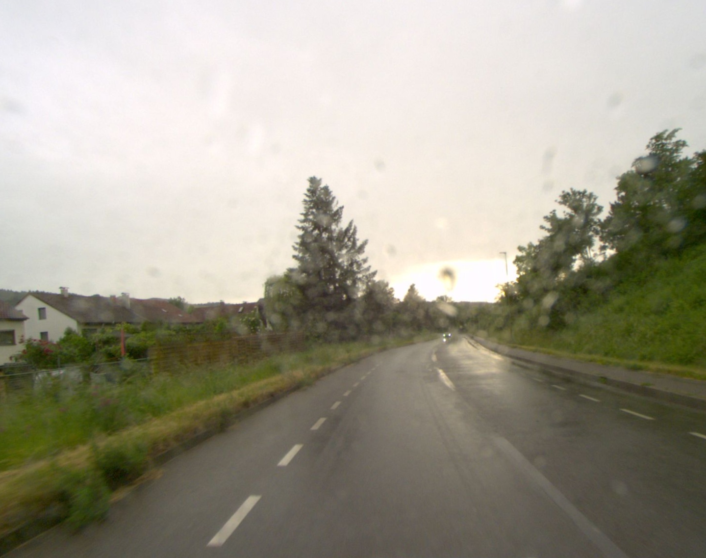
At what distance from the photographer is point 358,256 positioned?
47.0m

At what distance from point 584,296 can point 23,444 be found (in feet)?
102

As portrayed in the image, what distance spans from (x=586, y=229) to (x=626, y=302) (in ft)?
33.9

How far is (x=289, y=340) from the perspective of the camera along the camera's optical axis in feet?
99.7

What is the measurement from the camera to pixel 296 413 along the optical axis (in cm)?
920

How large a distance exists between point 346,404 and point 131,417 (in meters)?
4.62

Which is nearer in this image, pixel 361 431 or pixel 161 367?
pixel 361 431

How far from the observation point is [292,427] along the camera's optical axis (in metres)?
7.89

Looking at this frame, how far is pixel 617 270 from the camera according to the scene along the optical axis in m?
28.2

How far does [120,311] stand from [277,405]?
49.1 metres

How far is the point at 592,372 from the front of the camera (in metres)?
13.7

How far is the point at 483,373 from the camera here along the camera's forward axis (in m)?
16.5

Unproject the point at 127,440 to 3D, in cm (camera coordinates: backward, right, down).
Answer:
(-627, -317, 229)

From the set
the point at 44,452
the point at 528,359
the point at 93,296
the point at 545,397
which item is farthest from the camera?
the point at 93,296

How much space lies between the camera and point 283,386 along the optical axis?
11.9 metres

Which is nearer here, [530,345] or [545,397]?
[545,397]

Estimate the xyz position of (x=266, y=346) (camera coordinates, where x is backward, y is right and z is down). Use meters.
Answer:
(-26.50, -5.01, 4.06)

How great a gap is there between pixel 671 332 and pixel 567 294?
14.4 meters

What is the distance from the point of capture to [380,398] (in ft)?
36.4

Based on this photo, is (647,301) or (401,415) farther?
(647,301)

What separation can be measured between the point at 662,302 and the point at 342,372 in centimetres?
1362

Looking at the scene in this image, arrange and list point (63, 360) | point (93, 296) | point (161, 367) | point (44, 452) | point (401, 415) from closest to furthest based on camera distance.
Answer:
point (44, 452), point (401, 415), point (161, 367), point (63, 360), point (93, 296)

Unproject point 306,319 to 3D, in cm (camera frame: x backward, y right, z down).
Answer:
(-3887, -390, 361)
